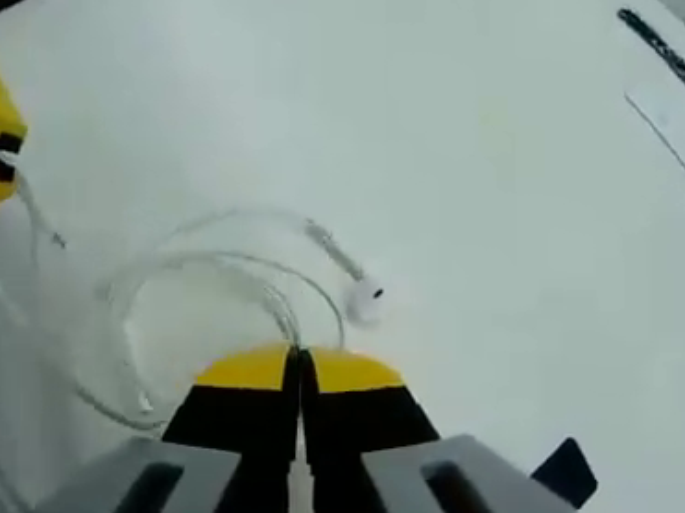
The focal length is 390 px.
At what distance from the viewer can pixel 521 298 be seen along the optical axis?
16.5cm

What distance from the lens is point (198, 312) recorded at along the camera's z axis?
0.463ft

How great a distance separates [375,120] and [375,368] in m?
0.14

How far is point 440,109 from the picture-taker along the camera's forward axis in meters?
0.21

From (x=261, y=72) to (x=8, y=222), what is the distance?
16.1 centimetres

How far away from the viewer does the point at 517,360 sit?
0.15 m

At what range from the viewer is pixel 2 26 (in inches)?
7.61

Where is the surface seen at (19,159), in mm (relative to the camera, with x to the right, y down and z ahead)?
(-171, -43, 150)

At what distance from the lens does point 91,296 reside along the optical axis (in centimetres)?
13.4

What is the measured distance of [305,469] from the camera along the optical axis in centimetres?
12.4

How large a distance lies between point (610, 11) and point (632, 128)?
29.5 cm

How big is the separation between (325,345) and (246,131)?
109 millimetres

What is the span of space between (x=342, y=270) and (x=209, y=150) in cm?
8.5

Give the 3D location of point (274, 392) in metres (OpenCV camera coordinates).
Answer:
(-0.016, 0.035, 0.093)

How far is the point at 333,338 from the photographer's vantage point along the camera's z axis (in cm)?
14.6

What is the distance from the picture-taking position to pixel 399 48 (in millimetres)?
229

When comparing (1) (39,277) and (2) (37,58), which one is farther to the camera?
(2) (37,58)

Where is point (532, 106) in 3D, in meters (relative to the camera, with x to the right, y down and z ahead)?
(0.131, -0.094, 0.227)

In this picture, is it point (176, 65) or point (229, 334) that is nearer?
point (229, 334)

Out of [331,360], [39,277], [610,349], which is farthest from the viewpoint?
[610,349]

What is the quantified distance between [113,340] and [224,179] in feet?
0.28

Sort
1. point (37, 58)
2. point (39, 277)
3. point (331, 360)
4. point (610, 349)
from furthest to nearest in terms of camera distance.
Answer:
point (37, 58) > point (610, 349) > point (39, 277) > point (331, 360)

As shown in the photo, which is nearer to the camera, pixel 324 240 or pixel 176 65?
pixel 324 240
